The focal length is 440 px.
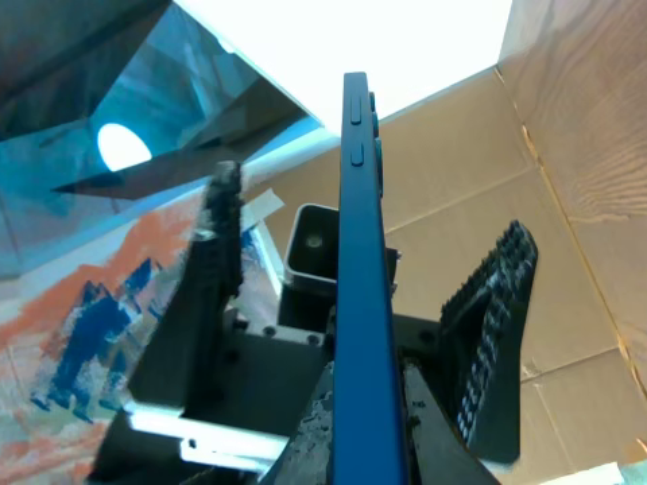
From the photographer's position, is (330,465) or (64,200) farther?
(64,200)

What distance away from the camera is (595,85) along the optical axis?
0.47 meters

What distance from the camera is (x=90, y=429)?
1.16 meters

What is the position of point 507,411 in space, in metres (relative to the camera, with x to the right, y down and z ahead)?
(0.058, 0.054, 0.134)

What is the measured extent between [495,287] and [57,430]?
54.79 inches

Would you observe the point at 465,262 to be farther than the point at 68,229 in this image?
No

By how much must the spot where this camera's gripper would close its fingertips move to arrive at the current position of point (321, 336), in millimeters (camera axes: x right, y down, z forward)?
(-8, 8, 102)

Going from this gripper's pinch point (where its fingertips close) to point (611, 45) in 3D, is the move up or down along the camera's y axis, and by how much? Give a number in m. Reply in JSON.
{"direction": "up", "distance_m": 0.225}

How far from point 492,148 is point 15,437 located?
1.44m

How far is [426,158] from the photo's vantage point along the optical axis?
91.0cm

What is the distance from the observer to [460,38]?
704 millimetres

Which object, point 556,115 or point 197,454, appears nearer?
point 197,454

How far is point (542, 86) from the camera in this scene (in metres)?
0.64

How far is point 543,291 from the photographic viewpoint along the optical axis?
2.739 feet

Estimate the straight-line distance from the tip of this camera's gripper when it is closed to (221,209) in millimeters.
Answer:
66

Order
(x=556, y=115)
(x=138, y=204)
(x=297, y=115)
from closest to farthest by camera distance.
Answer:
(x=556, y=115) < (x=297, y=115) < (x=138, y=204)

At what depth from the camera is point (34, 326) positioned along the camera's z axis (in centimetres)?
123.0

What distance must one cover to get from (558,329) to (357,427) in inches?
35.55

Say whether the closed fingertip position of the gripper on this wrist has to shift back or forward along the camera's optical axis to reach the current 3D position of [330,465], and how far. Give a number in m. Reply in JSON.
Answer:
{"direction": "back", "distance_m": 0.033}

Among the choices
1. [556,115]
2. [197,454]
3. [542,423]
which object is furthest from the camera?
[542,423]

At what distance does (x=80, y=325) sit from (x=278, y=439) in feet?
3.96

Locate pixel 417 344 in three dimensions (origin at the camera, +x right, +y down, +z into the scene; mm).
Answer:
(40, 43, 185)

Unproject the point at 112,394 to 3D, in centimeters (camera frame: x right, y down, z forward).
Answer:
(-52.7, 38.1, 114.0)

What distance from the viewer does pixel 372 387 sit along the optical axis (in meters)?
0.07

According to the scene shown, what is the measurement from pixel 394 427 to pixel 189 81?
0.87 metres

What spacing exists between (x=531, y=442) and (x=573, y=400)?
0.396 feet

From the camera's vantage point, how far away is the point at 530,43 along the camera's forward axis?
611mm
